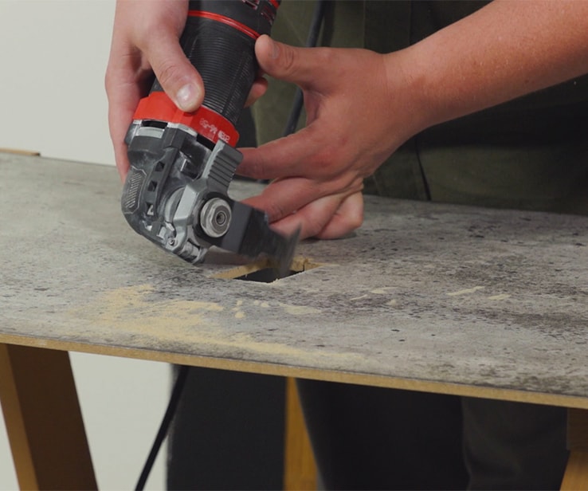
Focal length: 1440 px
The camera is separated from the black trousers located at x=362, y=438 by 1.255 metres.
